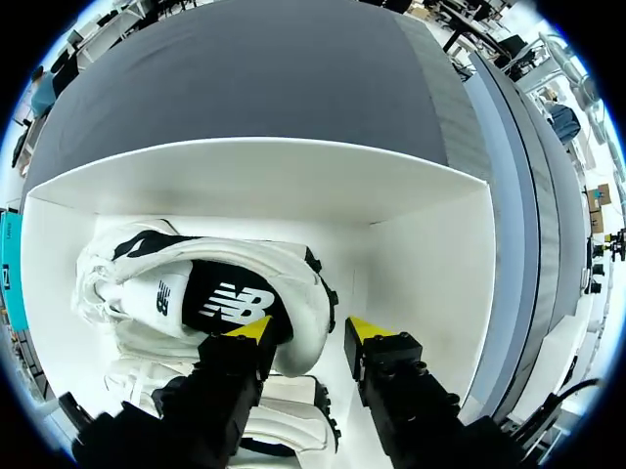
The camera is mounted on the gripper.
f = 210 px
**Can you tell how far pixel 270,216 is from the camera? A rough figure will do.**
The camera is 7 in from pixel 270,216.

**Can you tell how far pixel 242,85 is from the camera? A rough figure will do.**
The camera is 8 in from pixel 242,85.

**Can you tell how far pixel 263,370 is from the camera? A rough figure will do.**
The camera is 3 in from pixel 263,370.

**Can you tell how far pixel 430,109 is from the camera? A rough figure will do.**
The camera is 9 in from pixel 430,109.

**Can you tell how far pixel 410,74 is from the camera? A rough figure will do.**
The camera is 9 in from pixel 410,74.

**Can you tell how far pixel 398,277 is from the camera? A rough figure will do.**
The camera is 6 in from pixel 398,277.

